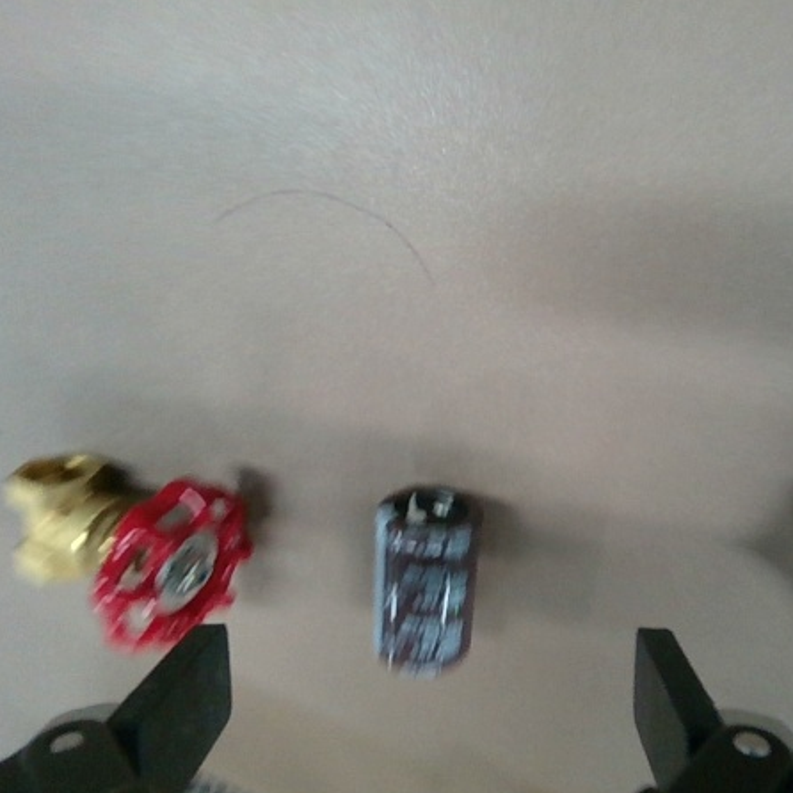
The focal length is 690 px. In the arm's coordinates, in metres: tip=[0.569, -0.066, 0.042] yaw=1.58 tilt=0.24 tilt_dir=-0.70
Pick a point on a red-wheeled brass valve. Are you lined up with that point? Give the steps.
Red-wheeled brass valve: pixel (150, 557)
Spot straight below the gripper: (451, 607)
Offset right in the image ≈ -0.079 m
Offset up in the image ≈ 0.018 m
Image right, in the arm's axes = (cos(yaw), sin(yaw)) = (cos(1.58), sin(1.58)) = (-0.009, 1.000)
Image up, in the arm's axes = (-sin(yaw), cos(yaw)) = (-1.000, -0.009)
Move = offset right · image right + offset up · image up = -0.079 · (-0.009, 1.000) + 0.018 · (-1.000, -0.009) = (-0.017, -0.079) m
Target = tip + move = (0.569, -0.066) + (-0.017, -0.079) = (0.552, -0.145) m
Length of the move = √((-0.017)² + (-0.079)²) = 0.081 m
Lined up (within 0.02 m)? 0.081 ≥ 0.02, so no
